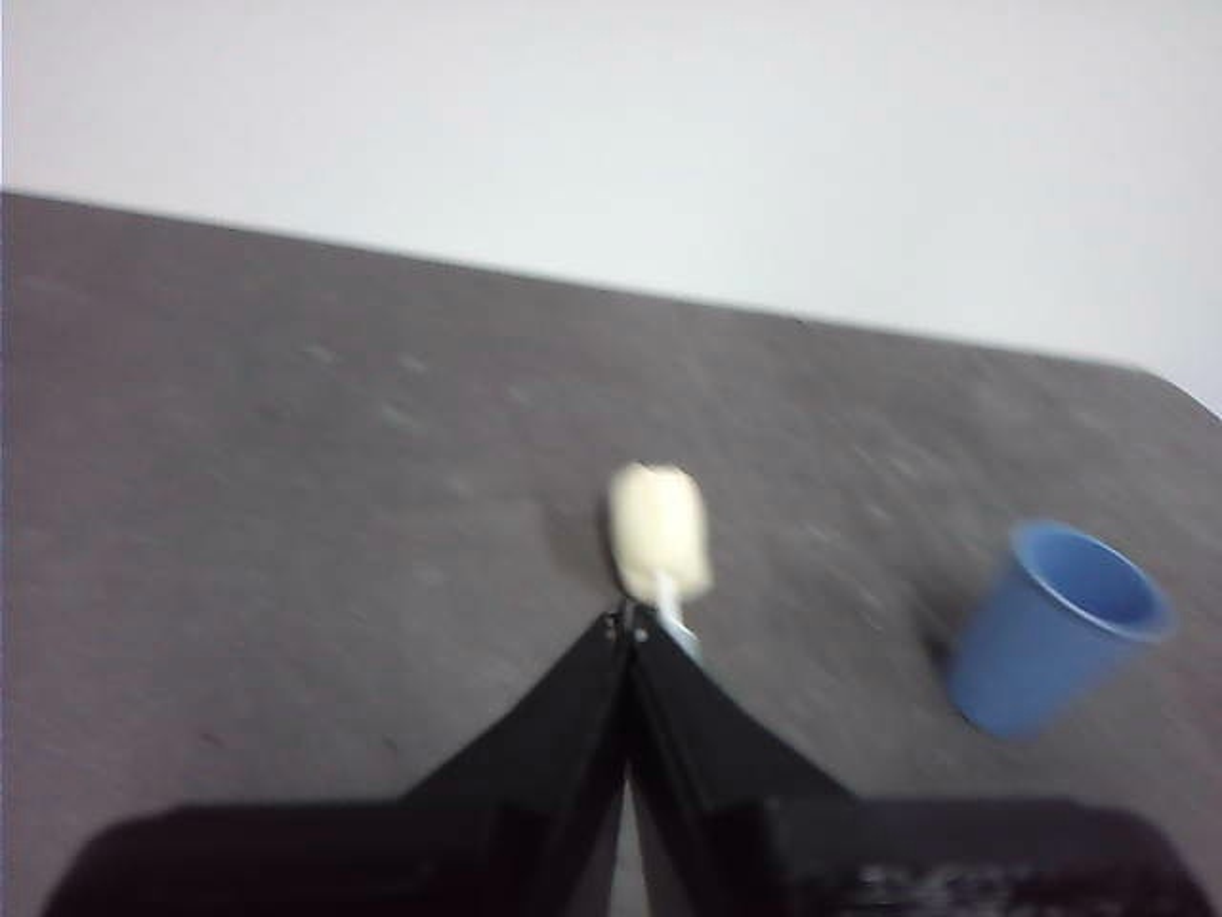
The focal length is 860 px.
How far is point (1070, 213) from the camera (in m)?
0.90
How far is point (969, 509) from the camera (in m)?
0.70
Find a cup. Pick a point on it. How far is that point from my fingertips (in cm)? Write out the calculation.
Where the fingertips would meet: pixel (625, 635), depth ≈ 13.3 cm
Cup: pixel (1054, 627), depth ≈ 43.4 cm
Ahead = object depth − fingertip depth = 43.4 − 13.3 = 30.1 cm
Right of the fingertips ≈ 21.3 cm
Down from the fingertips ≈ 5.7 cm
Straight-line distance = √(ahead² + right² + down²) = √(30.1² + 21.3² + 5.7²) = 37.3 cm
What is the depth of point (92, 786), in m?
0.34
